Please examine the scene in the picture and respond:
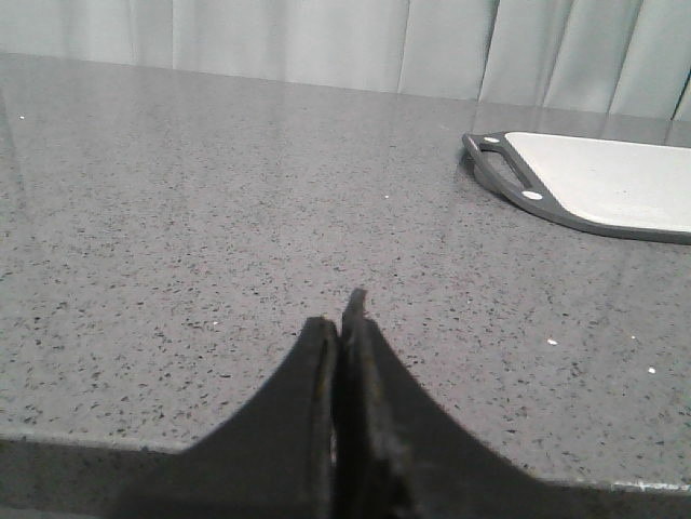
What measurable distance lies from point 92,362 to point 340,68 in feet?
1.996

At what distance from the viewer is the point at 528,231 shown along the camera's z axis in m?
0.365

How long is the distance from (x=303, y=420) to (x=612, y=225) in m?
0.355

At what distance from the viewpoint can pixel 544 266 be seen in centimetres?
32.2

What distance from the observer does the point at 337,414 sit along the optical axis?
11.2 cm

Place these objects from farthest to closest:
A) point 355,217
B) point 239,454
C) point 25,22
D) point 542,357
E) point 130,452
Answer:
point 25,22 > point 355,217 > point 542,357 > point 130,452 > point 239,454

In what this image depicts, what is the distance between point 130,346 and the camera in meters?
0.223

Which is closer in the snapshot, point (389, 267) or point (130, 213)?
point (389, 267)

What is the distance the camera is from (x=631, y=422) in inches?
8.32

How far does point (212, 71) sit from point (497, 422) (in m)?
0.667

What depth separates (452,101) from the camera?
0.740 m

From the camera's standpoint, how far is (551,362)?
0.239 meters

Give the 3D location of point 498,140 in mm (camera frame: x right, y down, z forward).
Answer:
(156, -98, 546)

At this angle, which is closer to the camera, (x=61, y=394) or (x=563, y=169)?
(x=61, y=394)

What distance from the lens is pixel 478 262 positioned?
0.320 metres

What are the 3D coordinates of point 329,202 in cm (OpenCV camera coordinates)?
(-1.2, -2.3, 37.9)

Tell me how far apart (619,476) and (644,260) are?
197 mm

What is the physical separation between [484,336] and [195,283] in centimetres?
14.5

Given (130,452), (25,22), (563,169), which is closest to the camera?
(130,452)

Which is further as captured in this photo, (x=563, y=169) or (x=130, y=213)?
(x=563, y=169)

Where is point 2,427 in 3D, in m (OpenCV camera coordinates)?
(-0.117, 0.065, 0.181)

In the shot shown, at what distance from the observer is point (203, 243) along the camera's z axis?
308mm

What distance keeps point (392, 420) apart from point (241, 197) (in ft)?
1.028
